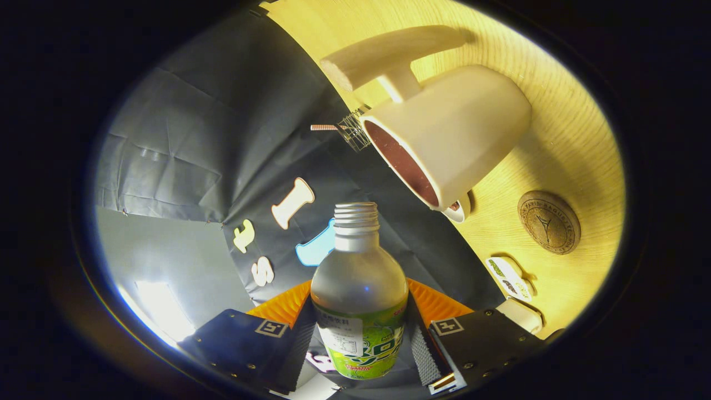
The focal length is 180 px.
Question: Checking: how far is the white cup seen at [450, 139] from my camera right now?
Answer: ~5.5 cm

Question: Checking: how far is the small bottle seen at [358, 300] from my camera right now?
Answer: ~8.5 cm

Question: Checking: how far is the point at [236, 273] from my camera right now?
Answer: ~110.1 cm

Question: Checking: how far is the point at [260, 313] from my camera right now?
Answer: ~7.5 cm

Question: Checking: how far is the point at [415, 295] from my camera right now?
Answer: ~10.3 cm

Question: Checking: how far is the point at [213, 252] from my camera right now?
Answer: ~109.5 cm

